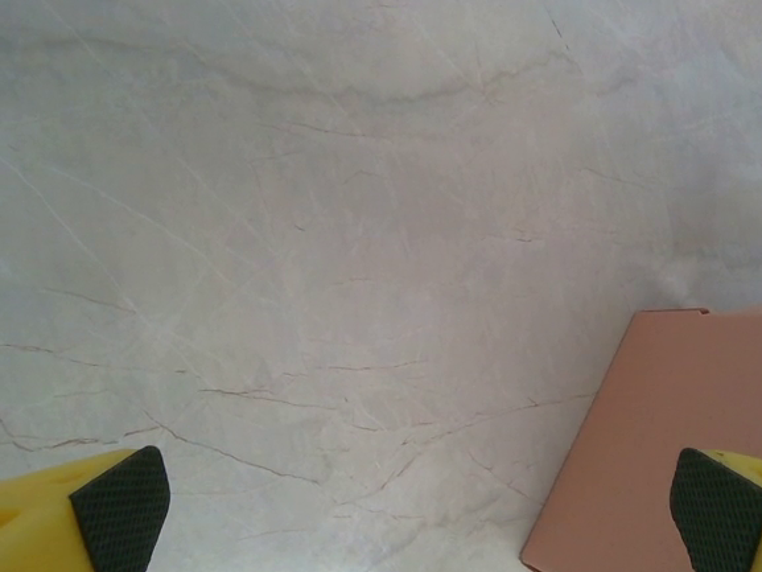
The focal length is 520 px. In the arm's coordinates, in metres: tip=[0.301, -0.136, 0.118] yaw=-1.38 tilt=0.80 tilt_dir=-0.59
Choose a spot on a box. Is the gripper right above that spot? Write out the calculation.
Box: pixel (749, 382)
Spot straight below the gripper: (242, 407)
Gap right in the picture ≈ 0.181 m
Gap up in the picture ≈ 0.003 m
Picture right, in the arm's axes = (cos(yaw), sin(yaw)) = (cos(-1.38), sin(-1.38)) = (0.190, -0.982)
Picture up, in the arm's axes = (-sin(yaw), cos(yaw)) = (0.982, 0.190)
Move = gap right · picture right + gap up · picture up = 0.181 · (0.190, -0.982) + 0.003 · (0.982, 0.190) = (0.037, -0.177) m
Target = tip + move = (0.301, -0.136) + (0.037, -0.177) = (0.338, -0.313) m
Length of the move = √(0.037² + (-0.177)²) = 0.181 m
Lined up (within 0.02 m)? 0.181 ≥ 0.02, so no
